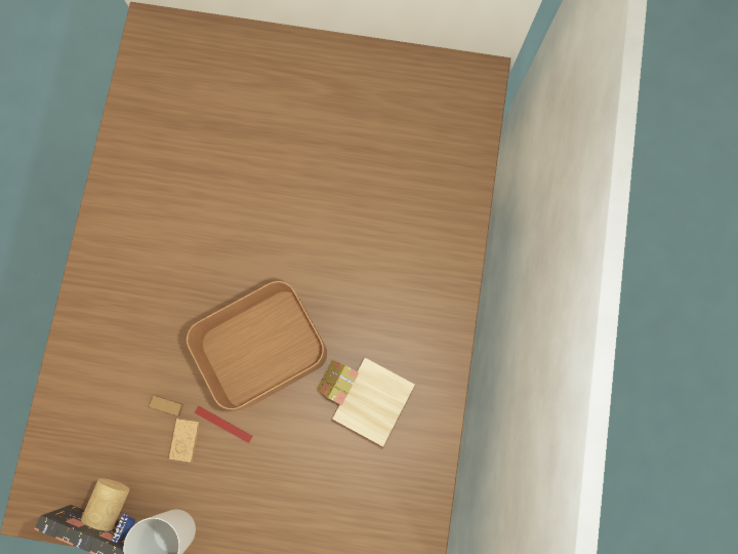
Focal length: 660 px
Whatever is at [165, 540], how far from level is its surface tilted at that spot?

About 0°

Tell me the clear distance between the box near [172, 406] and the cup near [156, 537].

About 15cm

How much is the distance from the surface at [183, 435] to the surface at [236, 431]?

About 9cm

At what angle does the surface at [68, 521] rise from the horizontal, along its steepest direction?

About 89°

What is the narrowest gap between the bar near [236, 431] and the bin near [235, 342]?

About 3cm

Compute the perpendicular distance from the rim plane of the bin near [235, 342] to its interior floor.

About 10cm

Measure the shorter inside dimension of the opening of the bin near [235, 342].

About 15cm

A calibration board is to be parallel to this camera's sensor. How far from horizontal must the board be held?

About 10°

